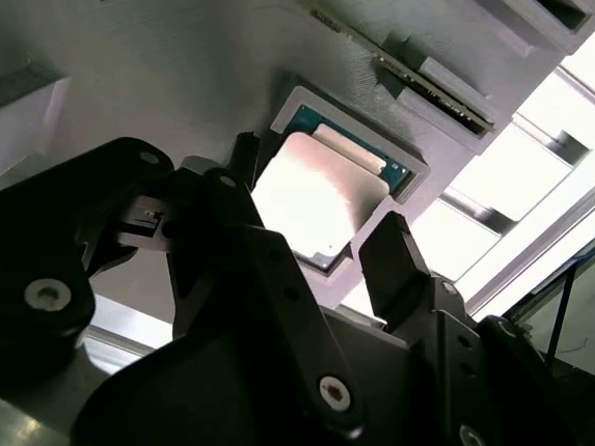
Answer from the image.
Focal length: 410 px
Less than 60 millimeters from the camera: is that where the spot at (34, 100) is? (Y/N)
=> N
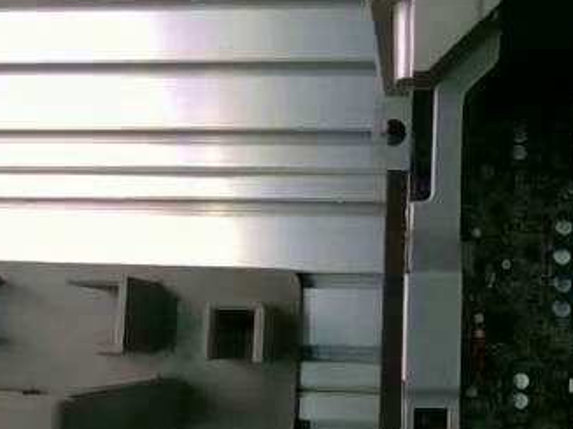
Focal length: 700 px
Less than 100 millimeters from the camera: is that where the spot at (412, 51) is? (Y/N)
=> N
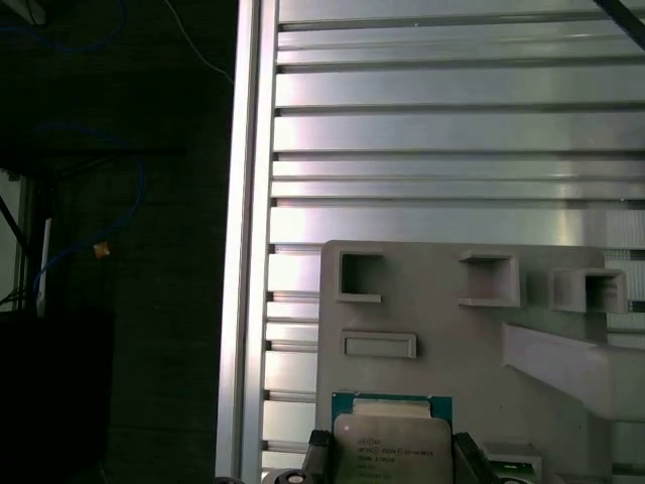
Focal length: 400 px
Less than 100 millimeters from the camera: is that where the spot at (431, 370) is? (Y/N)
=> N
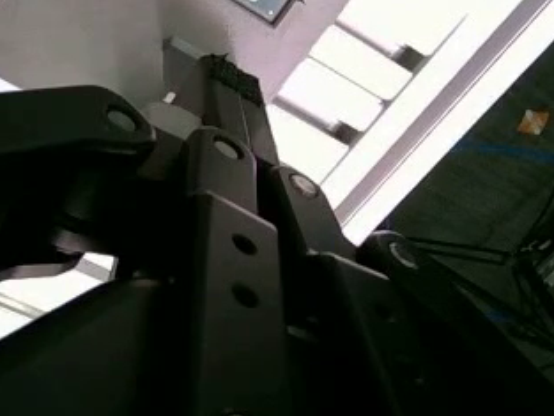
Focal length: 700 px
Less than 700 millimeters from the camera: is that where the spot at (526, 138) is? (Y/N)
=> N
